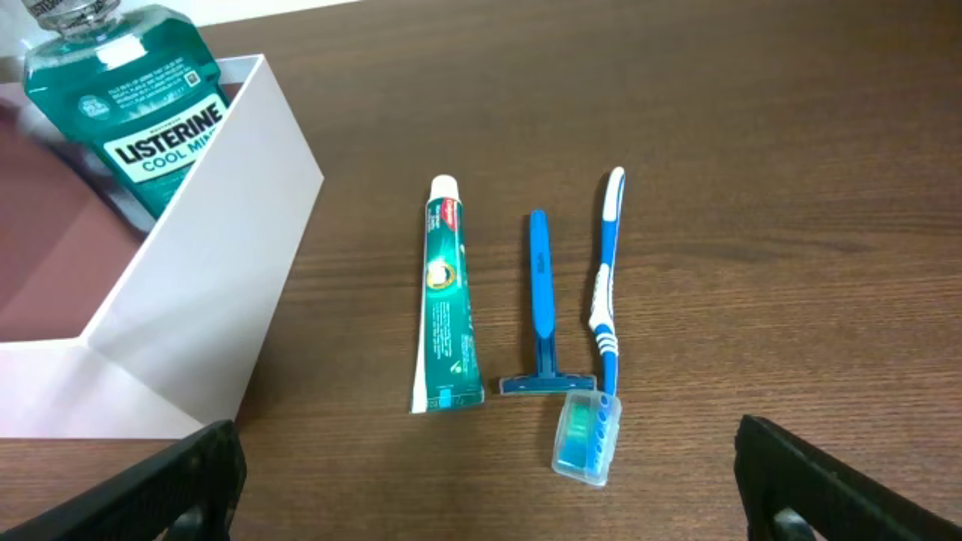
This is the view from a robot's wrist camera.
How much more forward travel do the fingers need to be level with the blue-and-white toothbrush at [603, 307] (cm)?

Still 13.9 centimeters.

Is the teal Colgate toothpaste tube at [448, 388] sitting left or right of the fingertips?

Left!

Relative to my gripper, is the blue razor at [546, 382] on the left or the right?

right

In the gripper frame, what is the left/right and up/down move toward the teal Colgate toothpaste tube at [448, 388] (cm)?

Shift 1.3 centimeters to the left and 7.1 centimeters down.

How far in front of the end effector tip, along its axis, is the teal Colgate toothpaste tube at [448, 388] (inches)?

Estimated 4.3 inches.

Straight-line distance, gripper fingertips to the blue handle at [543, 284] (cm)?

16.2 centimeters, roughly.

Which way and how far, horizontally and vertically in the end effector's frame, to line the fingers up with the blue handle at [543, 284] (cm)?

The in-plane displacement from the gripper axis to the blue handle at [543, 284] amounts to 3.3 centimeters to the right and 4.1 centimeters down.

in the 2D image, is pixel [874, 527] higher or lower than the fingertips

In the 2D image, pixel [874, 527] appears lower than the fingertips.

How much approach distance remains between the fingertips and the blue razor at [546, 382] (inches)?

4.4 inches from the fingertips.

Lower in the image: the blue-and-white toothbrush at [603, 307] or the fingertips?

In the image, the fingertips appear lower than the blue-and-white toothbrush at [603, 307].

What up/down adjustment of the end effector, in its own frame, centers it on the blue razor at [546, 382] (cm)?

For the arm to point straight at the blue razor at [546, 382], its up/down shift in the gripper frame is 7.0 centimeters down.

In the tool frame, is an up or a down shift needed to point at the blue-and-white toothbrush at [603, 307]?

To aim directly at the blue-and-white toothbrush at [603, 307], the end effector must shift, in its own frame, down.

